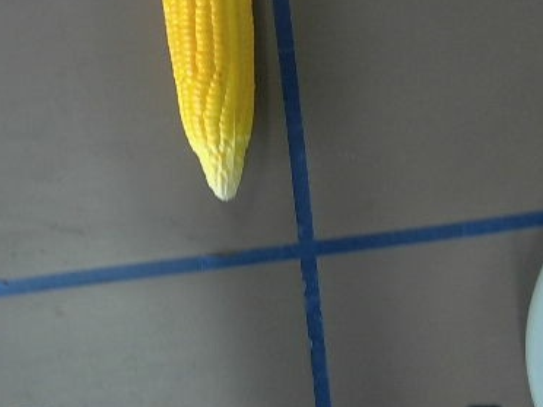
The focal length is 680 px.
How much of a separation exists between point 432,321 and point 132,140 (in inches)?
8.64

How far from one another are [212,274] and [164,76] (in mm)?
125

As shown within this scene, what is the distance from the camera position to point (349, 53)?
40.6 cm

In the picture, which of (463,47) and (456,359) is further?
(456,359)

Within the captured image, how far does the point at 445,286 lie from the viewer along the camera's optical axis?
17.21 inches

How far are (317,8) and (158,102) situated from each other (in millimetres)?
110

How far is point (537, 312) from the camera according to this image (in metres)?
0.405

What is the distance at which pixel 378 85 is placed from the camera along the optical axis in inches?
16.19

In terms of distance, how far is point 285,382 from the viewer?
43.6cm

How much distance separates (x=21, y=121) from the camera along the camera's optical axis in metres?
0.390

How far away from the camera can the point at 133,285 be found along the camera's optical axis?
0.415 meters

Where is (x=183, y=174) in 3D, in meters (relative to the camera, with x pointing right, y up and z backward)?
(-0.054, 0.018, -0.407)

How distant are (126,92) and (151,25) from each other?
0.042 meters

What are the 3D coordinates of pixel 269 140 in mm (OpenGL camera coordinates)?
(-2, 38, -410)

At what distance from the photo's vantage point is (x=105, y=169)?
0.401m

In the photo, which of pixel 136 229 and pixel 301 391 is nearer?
pixel 136 229

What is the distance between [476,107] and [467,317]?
13.2 cm

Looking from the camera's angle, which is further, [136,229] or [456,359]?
[456,359]

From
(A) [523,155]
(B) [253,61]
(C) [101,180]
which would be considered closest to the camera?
(B) [253,61]

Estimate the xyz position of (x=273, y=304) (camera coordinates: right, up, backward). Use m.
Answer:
(0.001, -0.063, -0.427)

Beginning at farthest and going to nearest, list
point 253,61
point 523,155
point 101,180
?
1. point 523,155
2. point 101,180
3. point 253,61

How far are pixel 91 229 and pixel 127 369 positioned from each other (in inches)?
3.65

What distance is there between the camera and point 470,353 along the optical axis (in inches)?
17.58
